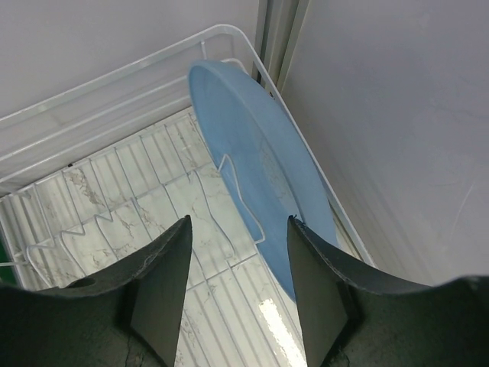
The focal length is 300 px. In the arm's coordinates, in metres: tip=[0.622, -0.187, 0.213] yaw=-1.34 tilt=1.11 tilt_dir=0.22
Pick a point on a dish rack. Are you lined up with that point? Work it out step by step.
Dish rack: at (80, 208)
Going straight down, the gripper lands at: (235, 244)
Gap right in the picture ≈ -0.174 m
Gap up in the picture ≈ 0.040 m
Picture right, in the arm's axes = (cos(yaw), sin(yaw)) = (cos(-1.34), sin(-1.34)) = (0.229, -0.973)
Picture up, in the arm's axes = (-sin(yaw), cos(yaw)) = (0.973, 0.229)
Move = gap right × picture right + gap up × picture up = -0.174 × (0.229, -0.973) + 0.040 × (0.973, 0.229) = (-0.001, 0.178) m
Goal = tip + move = (0.622, -0.187) + (-0.001, 0.178) = (0.621, -0.009) m
Distance to move = √((-0.001)² + 0.178²) = 0.178 m
Lined up (within 0.02 m)? 0.178 ≥ 0.02, so no
